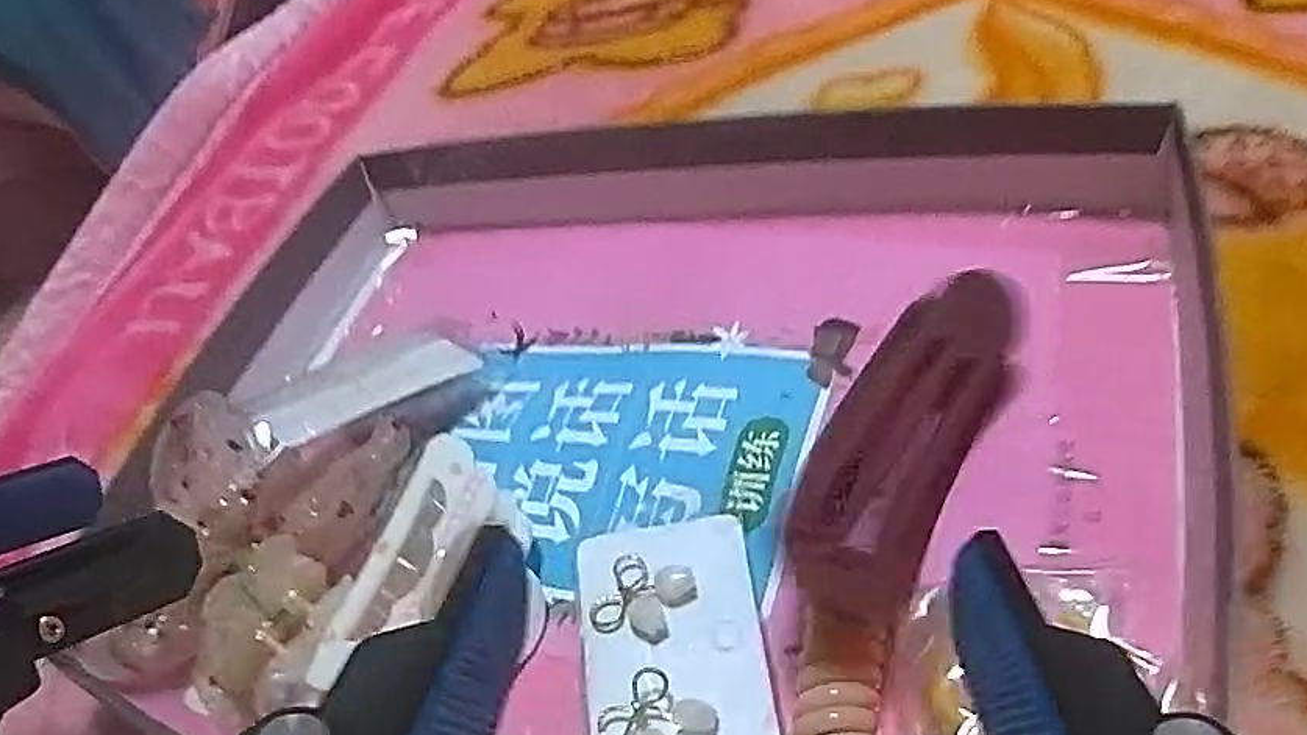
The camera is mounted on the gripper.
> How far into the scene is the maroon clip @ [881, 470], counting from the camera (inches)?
8.3 in.
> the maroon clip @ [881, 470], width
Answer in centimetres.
3.3 cm.
